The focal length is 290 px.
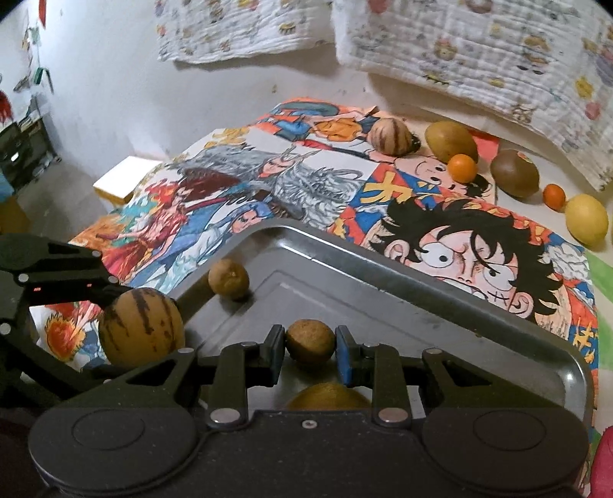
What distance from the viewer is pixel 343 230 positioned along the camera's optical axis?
0.249m

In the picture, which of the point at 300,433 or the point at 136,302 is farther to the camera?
the point at 136,302

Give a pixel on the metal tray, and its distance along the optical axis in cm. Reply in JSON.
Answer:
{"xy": [440, 306], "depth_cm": 18.3}

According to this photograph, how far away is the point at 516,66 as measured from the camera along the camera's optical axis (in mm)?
220

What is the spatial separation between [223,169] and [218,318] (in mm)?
202

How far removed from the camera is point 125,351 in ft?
0.387

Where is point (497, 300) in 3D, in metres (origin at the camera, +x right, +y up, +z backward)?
(0.145, -0.028, -0.187)

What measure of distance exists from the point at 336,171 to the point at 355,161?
32 mm

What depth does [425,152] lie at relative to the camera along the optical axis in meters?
0.343

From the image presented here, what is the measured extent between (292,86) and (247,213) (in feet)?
1.142

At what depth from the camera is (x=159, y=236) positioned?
26.2 centimetres

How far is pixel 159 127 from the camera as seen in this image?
0.790 m

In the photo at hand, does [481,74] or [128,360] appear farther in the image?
[481,74]

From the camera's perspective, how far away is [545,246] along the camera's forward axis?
0.713 feet

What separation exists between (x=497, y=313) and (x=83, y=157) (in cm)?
199.5

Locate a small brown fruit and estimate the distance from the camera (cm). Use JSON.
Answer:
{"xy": [309, 341], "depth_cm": 13.4}

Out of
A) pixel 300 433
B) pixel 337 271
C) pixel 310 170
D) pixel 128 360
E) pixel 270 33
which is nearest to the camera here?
pixel 300 433

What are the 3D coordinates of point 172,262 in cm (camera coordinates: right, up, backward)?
(-12.4, 0.2, -23.8)

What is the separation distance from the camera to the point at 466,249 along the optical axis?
0.221 m
